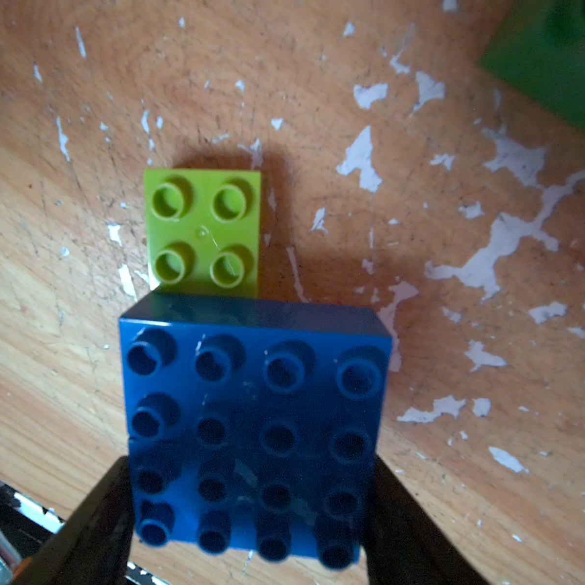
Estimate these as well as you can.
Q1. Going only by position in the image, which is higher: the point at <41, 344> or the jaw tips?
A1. In the image, the point at <41, 344> appears higher than the jaw tips.

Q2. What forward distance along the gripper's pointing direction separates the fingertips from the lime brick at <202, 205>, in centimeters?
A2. 2.7 centimeters.

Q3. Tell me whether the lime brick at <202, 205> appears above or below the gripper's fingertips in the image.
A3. The lime brick at <202, 205> appears above the gripper's fingertips in the image.

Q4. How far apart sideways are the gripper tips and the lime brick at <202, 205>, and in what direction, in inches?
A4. About 0.6 inches left.

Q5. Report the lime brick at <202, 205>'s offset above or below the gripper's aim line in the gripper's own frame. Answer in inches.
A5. Move the gripper 2.6 inches up.

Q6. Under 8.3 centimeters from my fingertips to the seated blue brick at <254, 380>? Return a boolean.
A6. true

